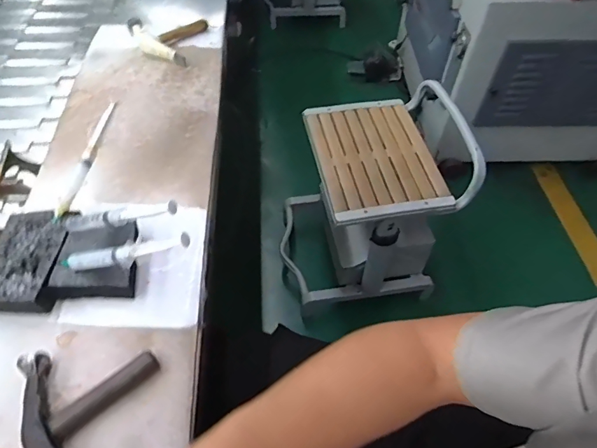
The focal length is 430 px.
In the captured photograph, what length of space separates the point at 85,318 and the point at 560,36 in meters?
1.370

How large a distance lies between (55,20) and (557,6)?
1.245 metres

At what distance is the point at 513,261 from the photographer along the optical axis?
1525 mm

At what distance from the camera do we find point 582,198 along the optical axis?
1.740 meters

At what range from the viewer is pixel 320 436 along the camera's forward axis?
0.343m

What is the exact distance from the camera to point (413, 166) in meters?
1.015

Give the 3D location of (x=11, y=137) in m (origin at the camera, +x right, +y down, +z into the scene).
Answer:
(-0.500, -0.150, 0.743)

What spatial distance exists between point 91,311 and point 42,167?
0.957 ft

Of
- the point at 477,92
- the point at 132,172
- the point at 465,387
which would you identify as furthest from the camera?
the point at 477,92

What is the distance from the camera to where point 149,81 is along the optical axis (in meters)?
0.743

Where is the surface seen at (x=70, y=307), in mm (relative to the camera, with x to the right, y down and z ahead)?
(-266, 97, 496)

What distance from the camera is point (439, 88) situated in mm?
1060

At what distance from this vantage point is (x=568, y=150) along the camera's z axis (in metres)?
1.583

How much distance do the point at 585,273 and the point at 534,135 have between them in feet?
1.654

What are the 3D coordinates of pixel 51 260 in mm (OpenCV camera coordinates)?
(-286, 42, 495)

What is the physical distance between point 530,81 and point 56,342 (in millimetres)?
1443

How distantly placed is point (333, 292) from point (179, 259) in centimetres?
74.6

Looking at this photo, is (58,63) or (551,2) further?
(551,2)

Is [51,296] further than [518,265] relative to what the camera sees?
No

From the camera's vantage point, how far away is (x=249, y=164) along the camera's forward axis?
1532mm

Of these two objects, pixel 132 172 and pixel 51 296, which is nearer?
pixel 51 296

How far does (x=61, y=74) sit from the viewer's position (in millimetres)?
855

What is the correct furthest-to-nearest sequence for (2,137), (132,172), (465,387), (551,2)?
(551,2), (2,137), (132,172), (465,387)
